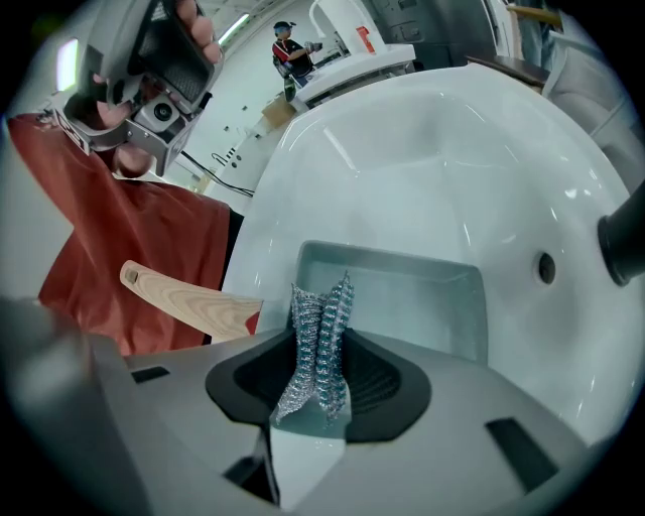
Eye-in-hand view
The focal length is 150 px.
How far does the point at column 354, row 209 lie from the point of view of this shot? Roughly is fine.

222mm.

Estimate the distance that separates the point at column 307, row 363 and the point at column 360, row 204. Roughly is fine.

212mm.

From the point at column 240, row 287, how far is the point at column 441, row 200? Roughly is fine.

278mm.

For my depth test, please say which of the point at column 441, row 200 and the point at column 201, row 327 is the farther object.

The point at column 441, row 200.

Which one is more distant from the lens: the point at column 240, row 287 or the point at column 309, row 144?

The point at column 309, row 144.

What's the depth of the point at column 307, row 363 in this frame? Roughly is fine.

88mm.

Estimate how far from the lens the point at column 360, row 204 is. Roughly is fine.

222mm.

Estimate the true distance between the point at column 309, row 144 and the point at column 201, row 327. Roughly is fine.

292mm.

